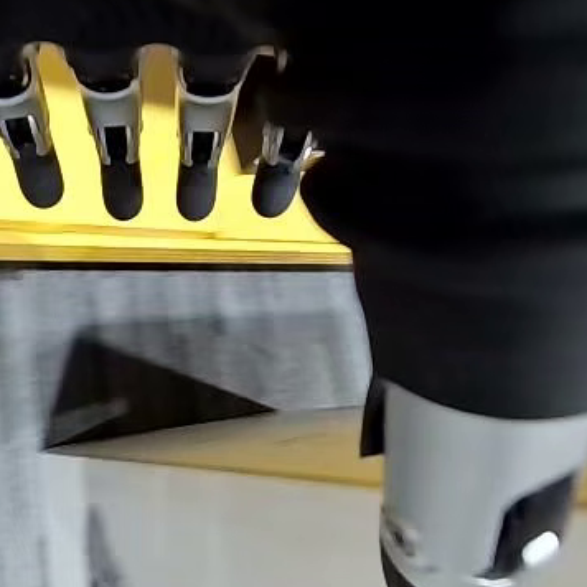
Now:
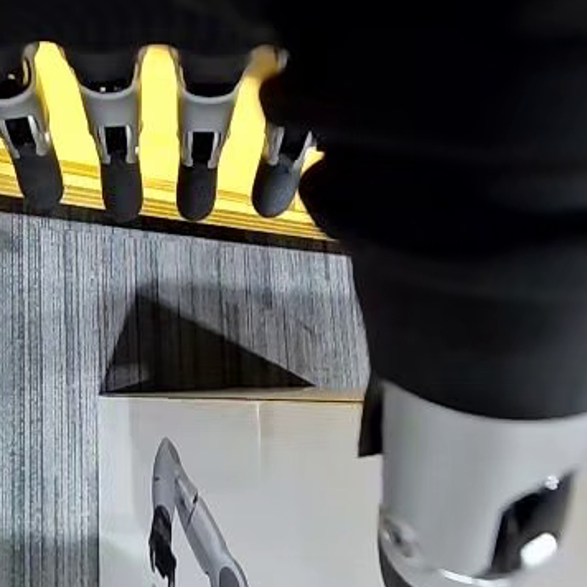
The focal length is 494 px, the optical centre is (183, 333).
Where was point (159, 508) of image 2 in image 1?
[94, 582]
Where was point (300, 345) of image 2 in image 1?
[256, 369]
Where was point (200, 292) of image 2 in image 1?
[145, 327]
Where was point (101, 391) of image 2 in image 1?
[43, 447]
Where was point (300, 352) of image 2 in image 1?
[257, 376]
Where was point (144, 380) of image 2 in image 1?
[90, 427]
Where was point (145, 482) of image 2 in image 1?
[84, 551]
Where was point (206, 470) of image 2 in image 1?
[129, 545]
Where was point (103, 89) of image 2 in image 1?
on the gripper
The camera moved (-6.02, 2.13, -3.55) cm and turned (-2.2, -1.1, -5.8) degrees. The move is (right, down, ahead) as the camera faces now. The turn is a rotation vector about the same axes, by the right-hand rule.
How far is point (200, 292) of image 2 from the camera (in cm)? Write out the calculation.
Same point in image 1: (145, 327)
Lens distortion: small
Without the rotation = (145, 327) rotated by (2.2, 1.1, 5.8) degrees = (156, 305)
Disparity in x = 156 - 200 = -44 px
Pixels from centre = 156 - 183 = -27 px
Depth = (focal length * move right - pixels from centre * move ahead) / disparity = (494 * (-6.02) - (-27) * (-3.55)) / (-44) = (-2973.88 - 95.85) / (-44) = -3069.73 / (-44) = 69.8 cm
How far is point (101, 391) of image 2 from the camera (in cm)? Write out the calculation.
Same point in image 1: (43, 447)
Lens distortion: small
Without the rotation = (43, 447) rotated by (2.2, 1.1, 5.8) degrees = (44, 413)
Disparity in x = 44 - 101 = -57 px
Pixels from centre = 44 - 183 = -139 px
Depth = (focal length * move right - pixels from centre * move ahead) / disparity = (494 * (-6.02) - (-139) * (-3.55)) / (-57) = (-2973.88 - 493.45) / (-57) = -3467.33 / (-57) = 60.8 cm
